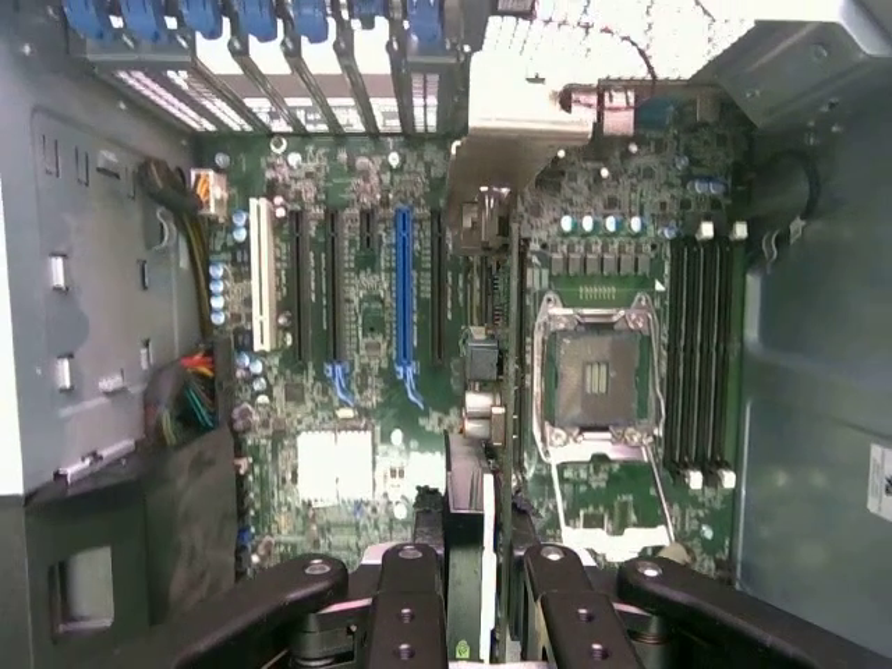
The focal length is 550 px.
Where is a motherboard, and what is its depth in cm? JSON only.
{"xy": [360, 319], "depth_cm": 32.7}
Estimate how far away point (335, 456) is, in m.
0.33
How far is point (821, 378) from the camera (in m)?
0.27
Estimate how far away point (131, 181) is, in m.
0.26
